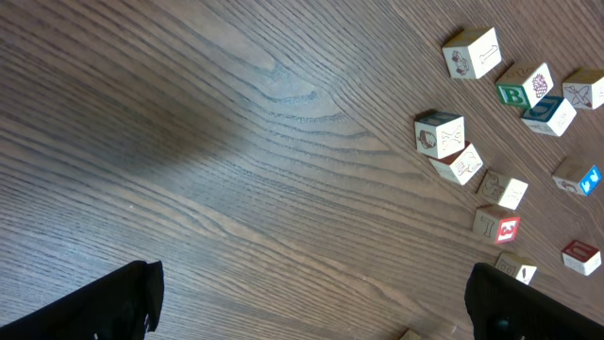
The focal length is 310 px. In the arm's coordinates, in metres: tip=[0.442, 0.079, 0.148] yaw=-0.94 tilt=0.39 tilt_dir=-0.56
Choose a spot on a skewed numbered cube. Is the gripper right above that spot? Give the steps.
Skewed numbered cube: pixel (473, 53)
Going straight down, the gripper lands at: (229, 155)
Offset right in the picture ≈ 0.193 m
Offset up in the picture ≈ 0.077 m
Picture right, in the arm's axes = (cos(yaw), sin(yaw)) = (cos(-0.94), sin(-0.94)) = (0.590, -0.808)
Picture up, in the arm's axes = (-sin(yaw), cos(yaw)) = (0.808, 0.590)
Move = offset right * picture right + offset up * picture up = 0.193 * (0.590, -0.808) + 0.077 * (0.808, 0.590) = (0.176, -0.111) m
Goal = tip + move = (0.442, 0.079) + (0.176, -0.111) = (0.618, -0.032) m
Length of the move = sqrt(0.176^2 + (-0.111)^2) = 0.208 m
Lined up (within 0.02 m)? 0.208 >= 0.02, so no
